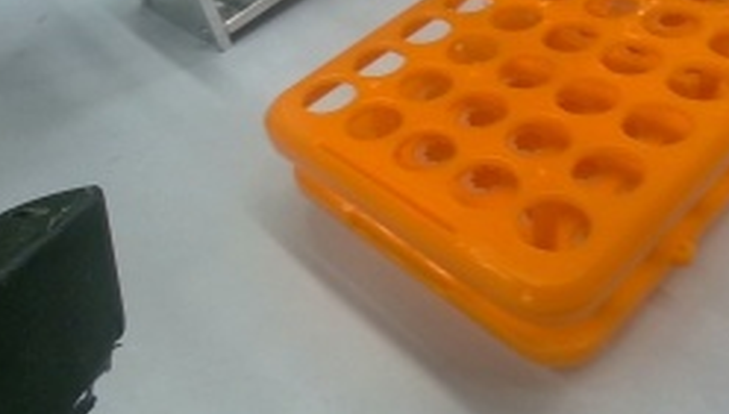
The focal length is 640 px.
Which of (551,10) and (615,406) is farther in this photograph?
(551,10)

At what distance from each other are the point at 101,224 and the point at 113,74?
0.955 ft

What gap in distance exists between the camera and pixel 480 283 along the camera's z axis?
0.15 meters

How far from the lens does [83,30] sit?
0.39 m

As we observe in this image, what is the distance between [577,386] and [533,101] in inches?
3.25

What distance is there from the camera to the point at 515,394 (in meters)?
0.18

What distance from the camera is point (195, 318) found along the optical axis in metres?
0.22

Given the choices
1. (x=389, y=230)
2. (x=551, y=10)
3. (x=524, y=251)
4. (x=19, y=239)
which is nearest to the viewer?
(x=19, y=239)

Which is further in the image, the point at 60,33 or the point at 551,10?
the point at 60,33

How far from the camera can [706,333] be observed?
17.8 cm

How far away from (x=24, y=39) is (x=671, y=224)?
390 mm

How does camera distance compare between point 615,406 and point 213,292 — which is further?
point 213,292

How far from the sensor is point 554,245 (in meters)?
0.16

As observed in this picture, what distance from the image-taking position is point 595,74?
188 millimetres

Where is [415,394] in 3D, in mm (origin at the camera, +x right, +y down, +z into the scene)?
(15, 54, 184)

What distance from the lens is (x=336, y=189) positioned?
7.60 inches

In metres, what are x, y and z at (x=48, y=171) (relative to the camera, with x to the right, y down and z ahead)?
(-0.145, -0.016, 0.299)

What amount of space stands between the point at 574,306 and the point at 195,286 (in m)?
0.14

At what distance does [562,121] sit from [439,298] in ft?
0.22

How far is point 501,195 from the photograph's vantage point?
16.9cm

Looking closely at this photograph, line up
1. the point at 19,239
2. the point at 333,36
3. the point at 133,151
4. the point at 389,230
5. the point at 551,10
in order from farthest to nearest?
the point at 333,36
the point at 133,151
the point at 551,10
the point at 389,230
the point at 19,239

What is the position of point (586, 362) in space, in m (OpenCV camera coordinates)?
(0.063, 0.044, 0.180)

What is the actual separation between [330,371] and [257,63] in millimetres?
186
